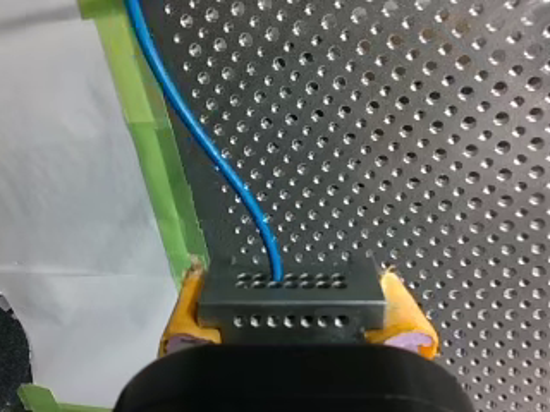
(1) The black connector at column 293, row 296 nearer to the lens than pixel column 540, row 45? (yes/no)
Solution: yes
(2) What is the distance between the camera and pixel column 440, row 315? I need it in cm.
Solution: Approximately 42 cm.
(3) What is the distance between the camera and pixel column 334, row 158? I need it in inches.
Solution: Somewhere near 15 in.
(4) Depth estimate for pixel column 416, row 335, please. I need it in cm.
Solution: 11 cm or so.
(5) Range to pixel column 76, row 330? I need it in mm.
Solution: Depth: 587 mm.
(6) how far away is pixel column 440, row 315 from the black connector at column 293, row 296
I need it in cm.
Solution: The distance is about 35 cm.
